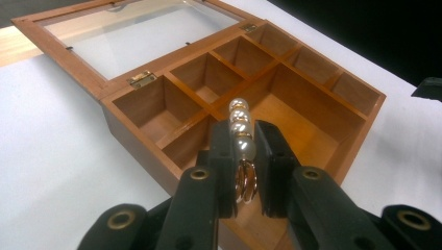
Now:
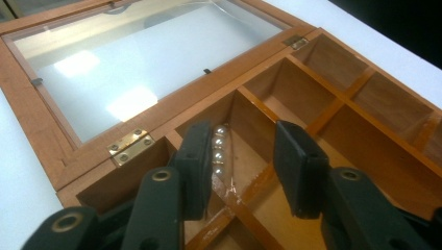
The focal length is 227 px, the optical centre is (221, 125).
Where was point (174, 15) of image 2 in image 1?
[159, 14]
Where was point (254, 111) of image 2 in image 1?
[220, 66]
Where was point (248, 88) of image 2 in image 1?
[216, 52]
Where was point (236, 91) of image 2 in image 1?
[208, 53]
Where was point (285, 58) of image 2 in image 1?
[240, 36]
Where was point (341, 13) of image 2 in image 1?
[287, 15]
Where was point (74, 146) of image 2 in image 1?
[104, 81]
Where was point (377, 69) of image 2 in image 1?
[303, 44]
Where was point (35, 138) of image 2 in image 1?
[78, 76]
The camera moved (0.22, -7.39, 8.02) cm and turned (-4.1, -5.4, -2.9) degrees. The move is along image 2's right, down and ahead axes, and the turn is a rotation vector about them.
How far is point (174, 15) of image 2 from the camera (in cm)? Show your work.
Same point in image 1: (159, 14)
Lens distortion: small
With the camera's turn undone = (159, 14) rotated by (4.1, 5.4, 2.9) degrees = (186, -7)
Shift in y = -7 - 15 = -22 px
Pixels from centre = -7 - 125 = -132 px
Depth = (focal length · move down - pixels from centre · move ahead) / shift = (227 · (-7.39) - (-132) · 8.02) / (-22) = (-1677.53 - (-1058.64)) / (-22) = -618.89 / (-22) = 28.1 cm
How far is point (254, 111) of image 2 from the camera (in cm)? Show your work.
Same point in image 1: (220, 66)
Lens distortion: small
With the camera's turn undone = (220, 66) rotated by (4.1, 5.4, 2.9) degrees = (245, 49)
Shift in y = 49 - 111 = -62 px
Pixels from centre = 49 - 125 = -76 px
Depth = (focal length · move down - pixels from centre · move ahead) / shift = (227 · (-7.39) - (-76) · 8.02) / (-62) = (-1677.53 - (-609.52)) / (-62) = -1068.01 / (-62) = 17.2 cm
